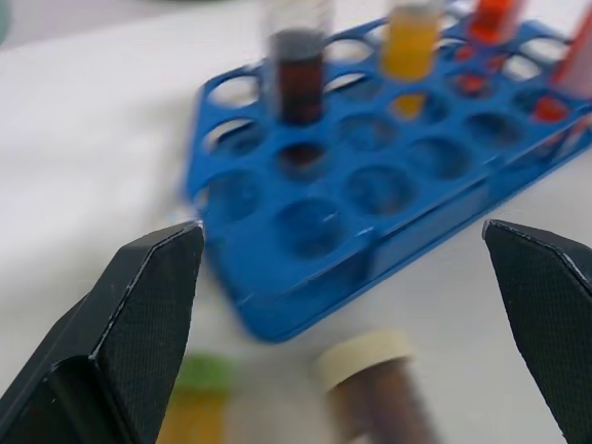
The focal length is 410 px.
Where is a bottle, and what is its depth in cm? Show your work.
Position in the image: (363, 371)
Edges: (331, 408), (412, 385)
Apparent size = √((412 - 331)² + (408 - 385)²) = 84 px
Actual size ≈ 3.1 cm
Distance from the camera = focal length · actual size / apparent size = 410 · 3.1 / 84 = 15.1 cm
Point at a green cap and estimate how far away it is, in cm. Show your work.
Position in the image: (203, 372)
Edges: (203, 390), (207, 354)
Apparent size = √((207 - 203)² + (390 - 354)²) = 36 px
Actual size ≈ 1.4 cm
Distance from the camera = focal length · actual size / apparent size = 410 · 1.4 / 36 = 15.9 cm
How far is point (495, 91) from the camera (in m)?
0.22
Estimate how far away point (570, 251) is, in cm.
7.4
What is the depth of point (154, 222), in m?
0.21
